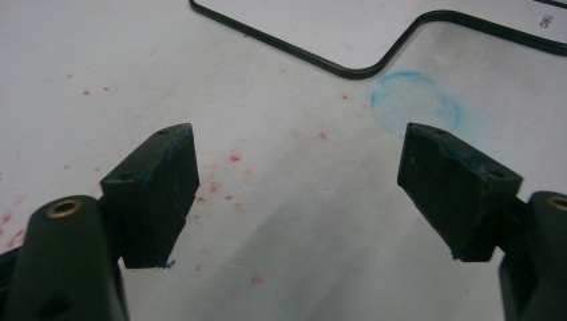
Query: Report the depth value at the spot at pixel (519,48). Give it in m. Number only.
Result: 0.169
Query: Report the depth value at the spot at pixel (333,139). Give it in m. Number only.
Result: 0.146
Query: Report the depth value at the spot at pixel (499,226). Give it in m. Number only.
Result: 0.073
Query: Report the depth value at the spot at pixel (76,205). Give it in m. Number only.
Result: 0.069
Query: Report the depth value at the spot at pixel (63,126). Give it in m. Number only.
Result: 0.164
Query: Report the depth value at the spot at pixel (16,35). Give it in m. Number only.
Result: 0.215
